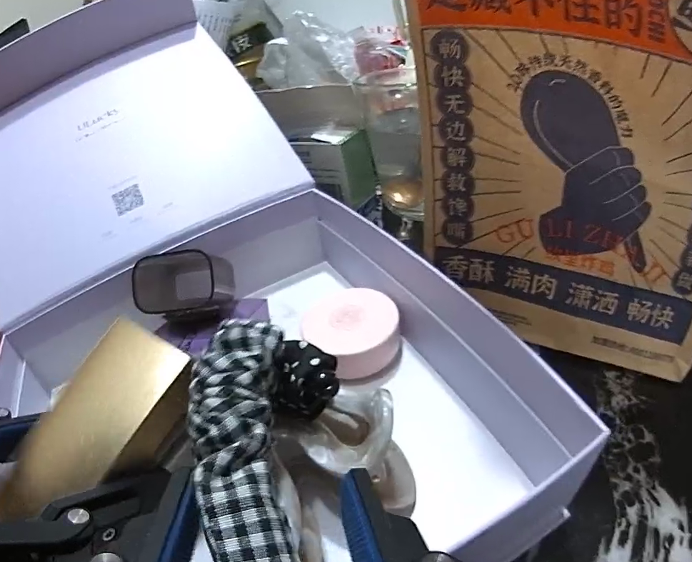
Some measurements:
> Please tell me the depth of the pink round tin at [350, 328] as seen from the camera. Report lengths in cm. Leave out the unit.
21.4
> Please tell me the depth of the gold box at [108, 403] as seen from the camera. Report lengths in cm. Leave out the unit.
13.5
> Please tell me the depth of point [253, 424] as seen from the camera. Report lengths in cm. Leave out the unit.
11.3
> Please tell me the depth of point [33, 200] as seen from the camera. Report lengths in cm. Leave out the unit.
24.8
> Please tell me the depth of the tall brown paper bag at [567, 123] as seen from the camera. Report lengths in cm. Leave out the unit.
15.4
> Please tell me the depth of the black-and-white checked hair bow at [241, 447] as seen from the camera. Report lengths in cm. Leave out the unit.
10.6
